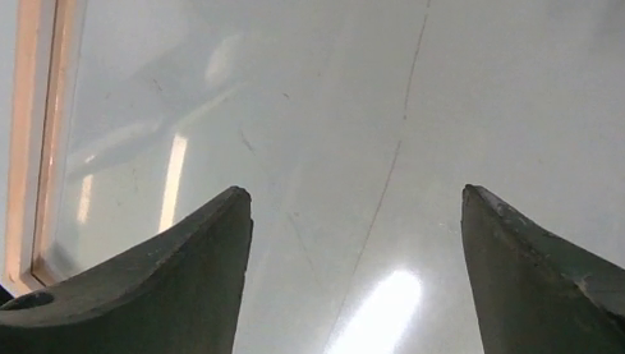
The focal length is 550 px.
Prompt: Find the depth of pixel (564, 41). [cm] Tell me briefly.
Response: The range from the camera to pixel (564, 41) is 15.4cm.

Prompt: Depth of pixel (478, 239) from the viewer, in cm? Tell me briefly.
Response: From the lens, pixel (478, 239) is about 12.8cm away.

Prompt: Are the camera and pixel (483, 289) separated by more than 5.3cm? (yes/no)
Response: yes

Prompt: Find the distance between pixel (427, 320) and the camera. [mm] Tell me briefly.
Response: The depth of pixel (427, 320) is 224mm.

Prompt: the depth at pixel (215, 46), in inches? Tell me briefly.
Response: From the viewpoint of this photo, pixel (215, 46) is 9.0in away.

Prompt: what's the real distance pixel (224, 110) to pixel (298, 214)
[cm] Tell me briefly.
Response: In the real scene, pixel (224, 110) and pixel (298, 214) are separated by 5.5cm, point to point.

